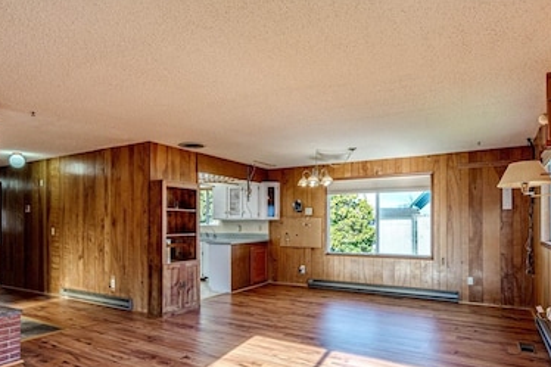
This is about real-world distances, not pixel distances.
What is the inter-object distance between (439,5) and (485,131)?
336 centimetres

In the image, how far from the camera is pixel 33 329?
4.10 metres

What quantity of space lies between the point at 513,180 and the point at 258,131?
274 centimetres

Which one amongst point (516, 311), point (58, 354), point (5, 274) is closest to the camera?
point (58, 354)

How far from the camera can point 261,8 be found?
2.16 metres

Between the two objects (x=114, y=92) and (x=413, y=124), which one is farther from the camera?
(x=413, y=124)

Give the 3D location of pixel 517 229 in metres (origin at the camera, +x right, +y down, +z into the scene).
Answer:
(3.49, 0.72, 5.92)

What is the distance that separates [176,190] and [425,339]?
149 inches

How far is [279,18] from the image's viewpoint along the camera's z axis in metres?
2.28

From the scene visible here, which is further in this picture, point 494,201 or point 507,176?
point 494,201

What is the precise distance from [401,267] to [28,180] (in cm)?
684

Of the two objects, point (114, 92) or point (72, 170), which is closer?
point (114, 92)

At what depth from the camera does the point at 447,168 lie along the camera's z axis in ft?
21.1

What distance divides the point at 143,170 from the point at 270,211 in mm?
3120

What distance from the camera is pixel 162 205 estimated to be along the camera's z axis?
5.03 m

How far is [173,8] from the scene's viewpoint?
6.94 feet

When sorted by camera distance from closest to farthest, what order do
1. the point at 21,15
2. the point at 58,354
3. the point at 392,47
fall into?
the point at 21,15
the point at 392,47
the point at 58,354

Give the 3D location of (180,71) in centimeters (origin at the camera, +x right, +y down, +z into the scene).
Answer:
(-74, -83, 296)

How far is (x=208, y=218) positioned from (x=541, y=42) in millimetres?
6701

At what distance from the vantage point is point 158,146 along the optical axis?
537 centimetres

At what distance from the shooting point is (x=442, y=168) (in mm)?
6468

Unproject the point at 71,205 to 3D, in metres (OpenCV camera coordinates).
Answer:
(-3.38, 0.38, 5.96)

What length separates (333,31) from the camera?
247 centimetres
